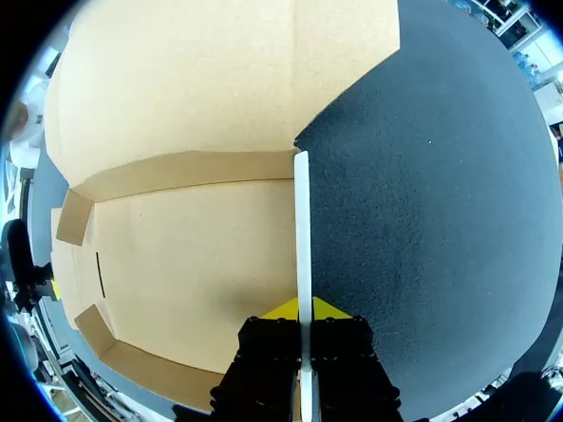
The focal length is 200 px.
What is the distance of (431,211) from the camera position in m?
0.10

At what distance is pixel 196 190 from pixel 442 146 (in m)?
0.17

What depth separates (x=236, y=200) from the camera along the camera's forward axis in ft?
0.36

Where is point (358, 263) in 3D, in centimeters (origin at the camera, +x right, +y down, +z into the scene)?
(4.3, 2.9, 10.3)

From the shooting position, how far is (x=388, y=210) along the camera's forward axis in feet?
0.34

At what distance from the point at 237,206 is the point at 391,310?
0.11 meters

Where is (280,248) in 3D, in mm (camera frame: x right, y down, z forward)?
(-1, 21, 107)

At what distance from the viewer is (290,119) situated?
0.11m

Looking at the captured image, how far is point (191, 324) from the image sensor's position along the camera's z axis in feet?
0.36

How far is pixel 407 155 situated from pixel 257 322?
12.3cm

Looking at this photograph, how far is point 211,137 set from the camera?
11.5cm

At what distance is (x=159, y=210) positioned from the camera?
0.12 metres

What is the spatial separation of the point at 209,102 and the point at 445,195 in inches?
6.76

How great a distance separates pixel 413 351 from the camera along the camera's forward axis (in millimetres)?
93

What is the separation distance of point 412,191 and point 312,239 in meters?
0.07

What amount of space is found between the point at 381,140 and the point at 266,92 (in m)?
0.08

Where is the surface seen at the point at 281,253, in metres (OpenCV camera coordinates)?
(0.000, 0.023, 0.107)

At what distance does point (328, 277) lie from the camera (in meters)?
0.10
